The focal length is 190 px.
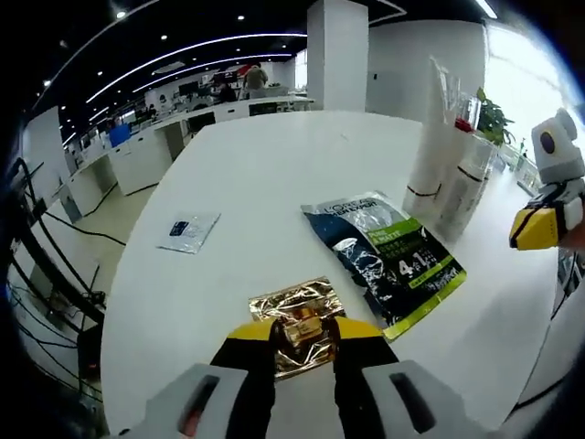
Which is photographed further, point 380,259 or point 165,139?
point 165,139

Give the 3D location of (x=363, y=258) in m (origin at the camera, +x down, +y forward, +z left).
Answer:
(0.022, 0.155, -0.052)

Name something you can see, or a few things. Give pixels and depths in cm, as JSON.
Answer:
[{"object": "worktop", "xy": [274, 174], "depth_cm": 28.1}]

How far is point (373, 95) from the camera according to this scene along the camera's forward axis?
2.493 metres

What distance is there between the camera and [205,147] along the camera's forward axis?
1.414 feet

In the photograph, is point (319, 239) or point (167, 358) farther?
point (319, 239)

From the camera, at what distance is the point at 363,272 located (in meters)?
0.145

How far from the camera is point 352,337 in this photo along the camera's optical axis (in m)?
0.082

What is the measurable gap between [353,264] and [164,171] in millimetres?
2502

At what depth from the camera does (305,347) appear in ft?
0.347

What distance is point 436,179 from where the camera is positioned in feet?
0.555

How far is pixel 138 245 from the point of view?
0.171 m

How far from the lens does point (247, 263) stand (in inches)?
6.21

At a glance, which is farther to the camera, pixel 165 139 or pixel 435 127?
pixel 165 139

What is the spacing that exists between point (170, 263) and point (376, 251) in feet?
0.632

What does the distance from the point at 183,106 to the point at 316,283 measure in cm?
497.4

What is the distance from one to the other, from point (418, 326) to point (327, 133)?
0.491 m

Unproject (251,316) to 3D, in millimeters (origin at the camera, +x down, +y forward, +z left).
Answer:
(59, 123, 34)
